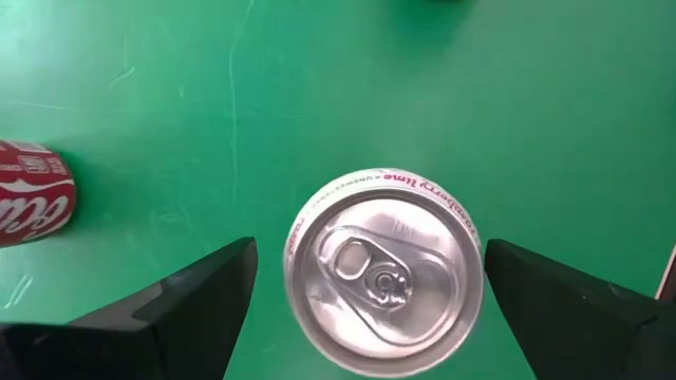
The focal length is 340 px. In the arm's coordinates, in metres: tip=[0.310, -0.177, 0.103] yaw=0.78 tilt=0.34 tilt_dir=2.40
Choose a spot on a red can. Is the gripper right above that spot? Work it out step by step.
Red can: pixel (36, 177)
Where the gripper would land: (372, 252)
Offset right in the image ≈ -0.191 m
Offset up in the image ≈ 0.029 m
Image right, in the arm's axes = (cos(yaw), sin(yaw)) = (cos(0.78), sin(0.78)) = (0.711, 0.703)
Image up, in the arm's axes = (-sin(yaw), cos(yaw)) = (-0.703, 0.711)
Move = offset right · image right + offset up · image up = -0.191 · (0.711, 0.703) + 0.029 · (-0.703, 0.711) = (-0.156, -0.114) m
New position = tip + move = (0.310, -0.177) + (-0.156, -0.114) = (0.154, -0.291) m
Length of the move = √((-0.156)² + (-0.114)²) = 0.193 m
Lined up (within 0.02 m)? 0.193 ≥ 0.02, so no
